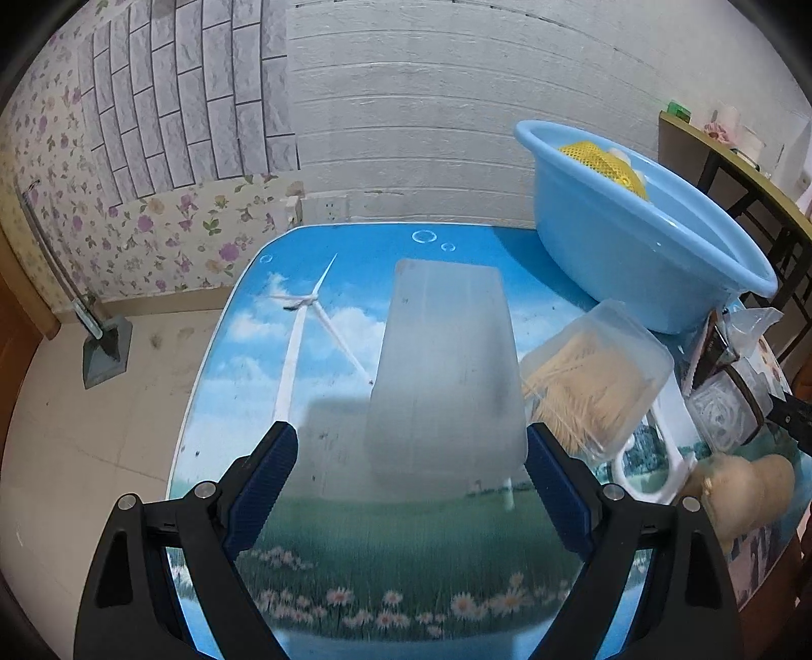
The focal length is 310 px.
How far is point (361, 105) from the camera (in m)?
0.50
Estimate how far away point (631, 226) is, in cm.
12.3
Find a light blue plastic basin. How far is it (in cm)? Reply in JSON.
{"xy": [650, 244], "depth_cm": 12.1}
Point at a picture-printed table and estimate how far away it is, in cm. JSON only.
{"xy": [356, 549], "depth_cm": 10.2}
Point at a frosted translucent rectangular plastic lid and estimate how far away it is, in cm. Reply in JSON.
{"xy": [447, 366], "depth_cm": 12.0}
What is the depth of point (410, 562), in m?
0.10
